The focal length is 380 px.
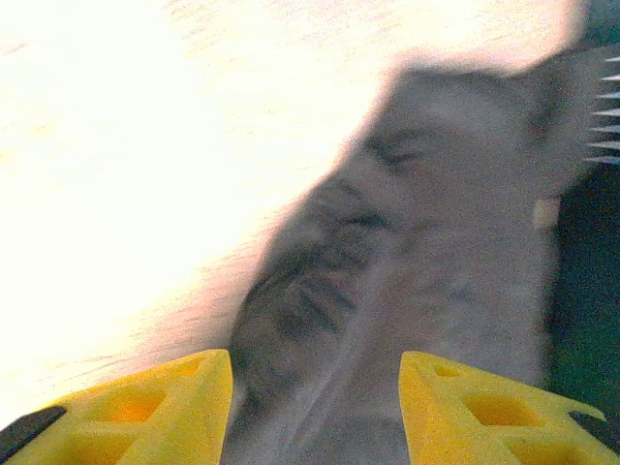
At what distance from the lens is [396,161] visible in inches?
12.06

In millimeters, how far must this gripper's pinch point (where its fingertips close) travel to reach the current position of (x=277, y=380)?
181

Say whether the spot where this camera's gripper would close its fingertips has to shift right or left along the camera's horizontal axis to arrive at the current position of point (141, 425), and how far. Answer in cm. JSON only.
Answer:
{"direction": "left", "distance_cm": 2.8}

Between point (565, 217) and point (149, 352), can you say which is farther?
point (565, 217)

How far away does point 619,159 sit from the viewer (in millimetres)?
418

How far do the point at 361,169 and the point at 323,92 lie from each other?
6.7cm

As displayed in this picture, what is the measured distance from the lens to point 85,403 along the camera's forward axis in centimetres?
6.5

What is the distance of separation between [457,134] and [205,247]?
0.809 ft

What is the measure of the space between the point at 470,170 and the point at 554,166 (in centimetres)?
18.2

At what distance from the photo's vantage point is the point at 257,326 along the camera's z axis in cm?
26.3

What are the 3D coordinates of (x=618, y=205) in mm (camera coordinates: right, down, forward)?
(362, -31, 438)

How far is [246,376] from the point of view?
0.26 metres

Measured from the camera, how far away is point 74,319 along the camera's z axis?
0.20 m

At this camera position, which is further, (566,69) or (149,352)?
(566,69)

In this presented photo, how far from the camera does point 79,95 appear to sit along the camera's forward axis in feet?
0.56

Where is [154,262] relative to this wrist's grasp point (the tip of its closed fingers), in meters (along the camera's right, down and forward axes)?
(-0.091, -0.017, 0.124)

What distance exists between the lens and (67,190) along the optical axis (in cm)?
18.0

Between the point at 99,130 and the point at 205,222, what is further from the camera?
the point at 205,222

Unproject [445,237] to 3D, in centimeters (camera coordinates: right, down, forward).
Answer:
(13.7, 0.6, 38.1)

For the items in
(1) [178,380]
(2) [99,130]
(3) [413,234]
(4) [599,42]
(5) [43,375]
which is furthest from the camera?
(4) [599,42]

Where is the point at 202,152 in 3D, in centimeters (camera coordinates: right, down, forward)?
(-6.0, -4.5, 21.3)

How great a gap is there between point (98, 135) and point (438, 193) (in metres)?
0.28

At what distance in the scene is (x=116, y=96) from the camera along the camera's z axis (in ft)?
0.59

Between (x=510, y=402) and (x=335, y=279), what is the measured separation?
0.723ft

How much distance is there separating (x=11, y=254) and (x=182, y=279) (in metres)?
0.09

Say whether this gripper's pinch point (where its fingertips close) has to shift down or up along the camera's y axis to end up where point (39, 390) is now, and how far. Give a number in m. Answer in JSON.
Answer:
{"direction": "down", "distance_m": 0.053}

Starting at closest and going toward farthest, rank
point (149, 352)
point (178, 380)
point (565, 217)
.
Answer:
point (178, 380) → point (149, 352) → point (565, 217)
